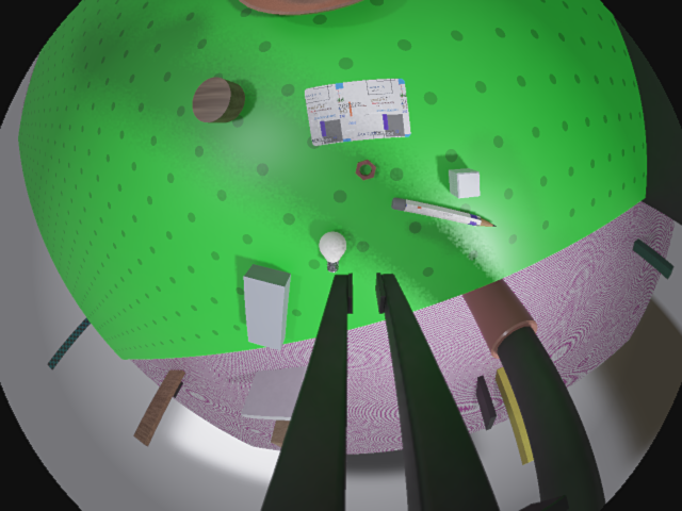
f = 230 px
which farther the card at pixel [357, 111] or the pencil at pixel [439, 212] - The pencil.
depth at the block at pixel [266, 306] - 241 millimetres.
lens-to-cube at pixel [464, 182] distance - 165 millimetres.
